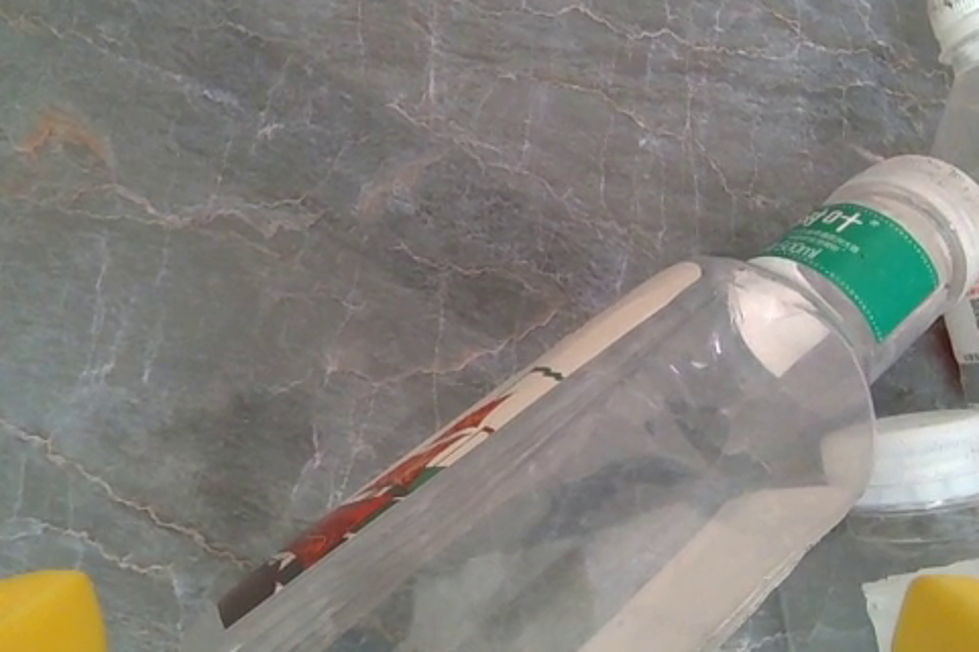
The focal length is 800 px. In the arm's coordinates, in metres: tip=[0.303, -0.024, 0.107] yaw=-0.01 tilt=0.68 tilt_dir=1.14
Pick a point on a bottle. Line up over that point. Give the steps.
Bottle: pixel (467, 634)
Spot straight below the gripper: (419, 562)
Offset right in the picture ≈ 0.008 m
Offset up in the picture ≈ -0.012 m
Picture right, in the arm's axes = (cos(yaw), sin(yaw)) = (cos(-0.01), sin(-0.01)) = (1.000, -0.010)
Picture up, in the arm's axes = (-sin(yaw), cos(yaw)) = (0.010, 1.000)
Move = offset right × picture right + offset up × picture up = 0.008 × (1.000, -0.010) + (-0.012) × (0.010, 1.000) = (0.008, -0.012) m
Target = tip + move = (0.303, -0.024) + (0.008, -0.012) = (0.311, -0.036) m
Length of the move = √(0.008² + (-0.012)²) = 0.014 m
Lined up before moving (within 0.02 m)? 0.014 < 0.02, so yes
